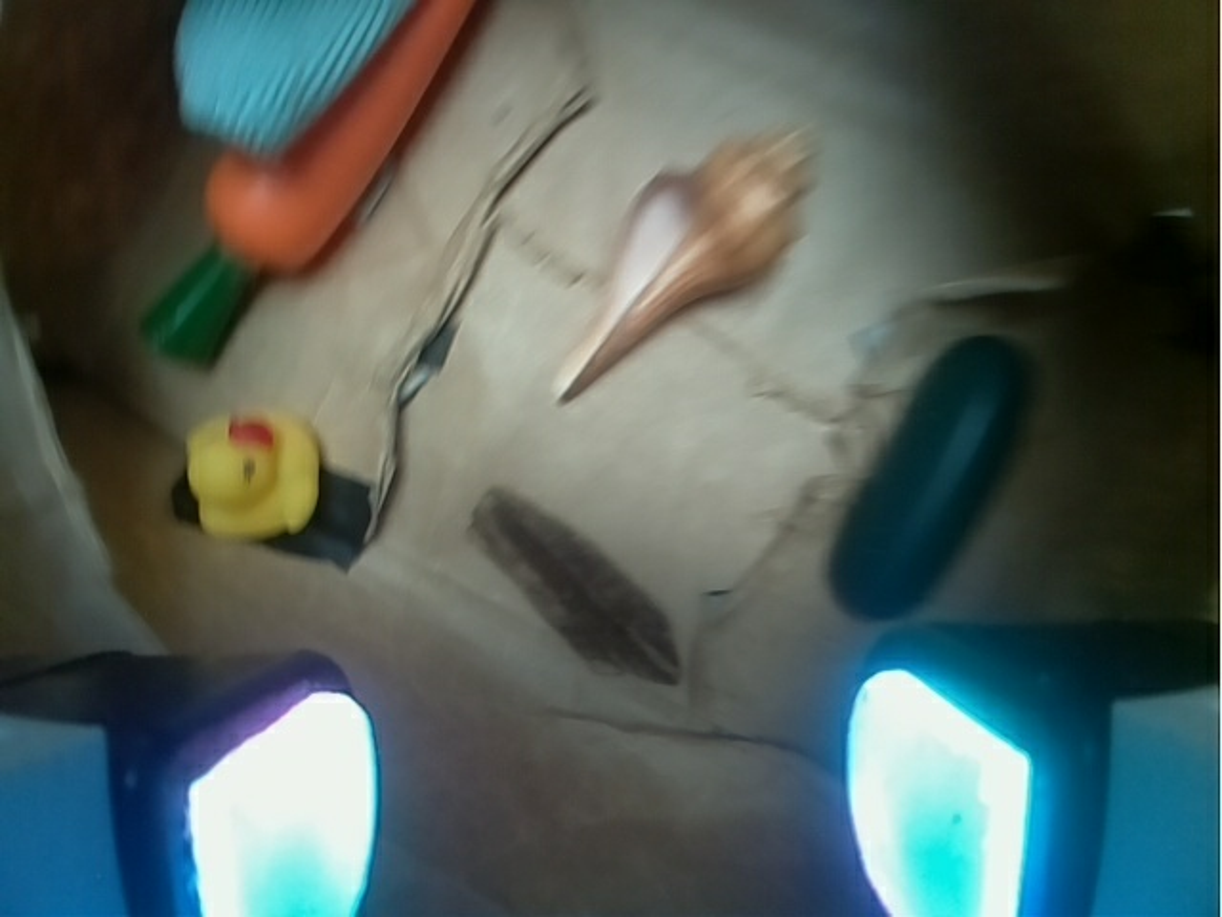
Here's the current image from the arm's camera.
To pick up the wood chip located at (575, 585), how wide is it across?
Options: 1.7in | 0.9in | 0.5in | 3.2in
0.9in
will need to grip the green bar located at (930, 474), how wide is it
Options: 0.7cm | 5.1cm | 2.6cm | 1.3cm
2.6cm
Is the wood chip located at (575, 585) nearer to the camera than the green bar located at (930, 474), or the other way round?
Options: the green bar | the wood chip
the green bar
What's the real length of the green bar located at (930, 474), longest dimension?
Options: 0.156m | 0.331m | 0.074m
0.074m
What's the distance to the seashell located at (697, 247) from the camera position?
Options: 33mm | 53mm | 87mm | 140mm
140mm
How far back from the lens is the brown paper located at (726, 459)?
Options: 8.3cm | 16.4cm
16.4cm
